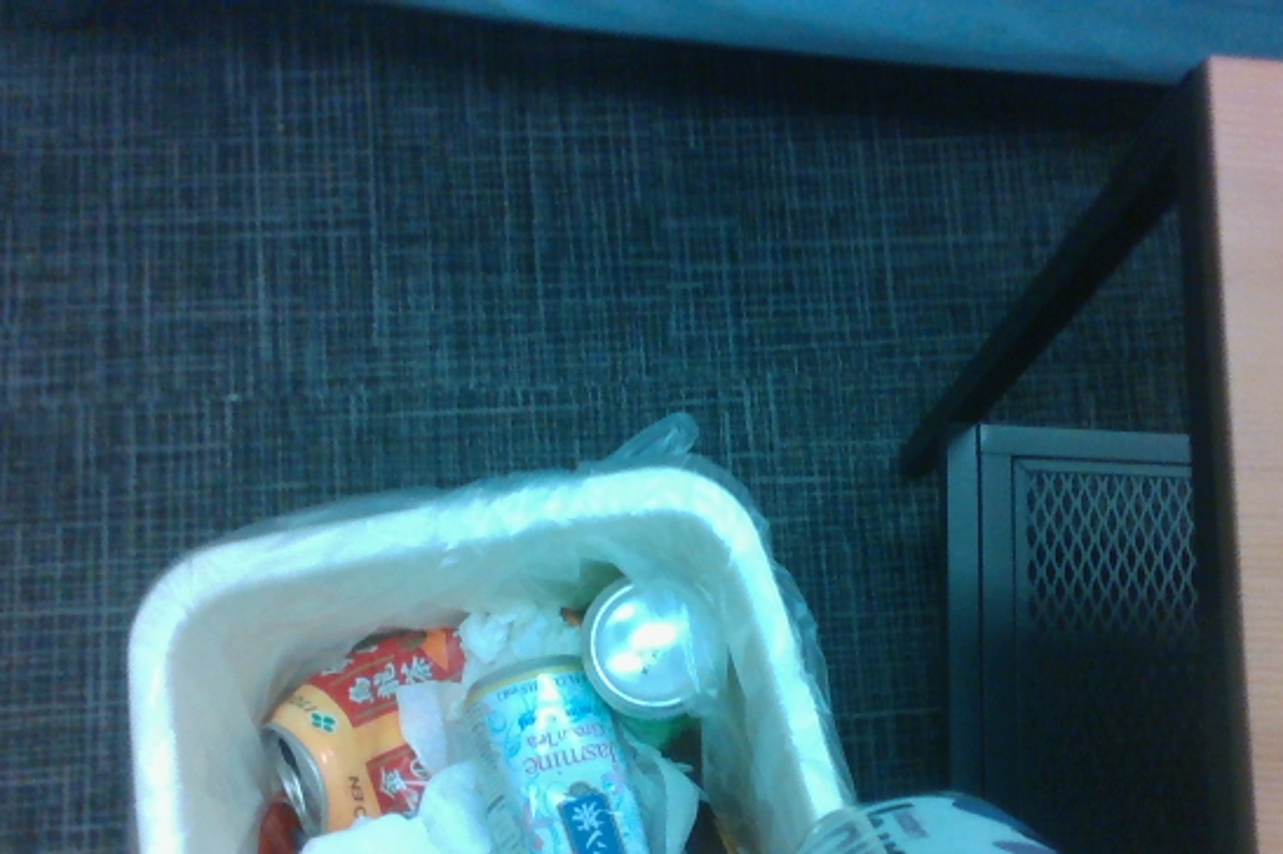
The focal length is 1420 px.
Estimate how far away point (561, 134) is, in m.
0.959
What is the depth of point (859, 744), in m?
0.912
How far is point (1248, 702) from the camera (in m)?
0.423
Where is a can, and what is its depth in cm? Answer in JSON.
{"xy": [345, 761], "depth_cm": 60.5}
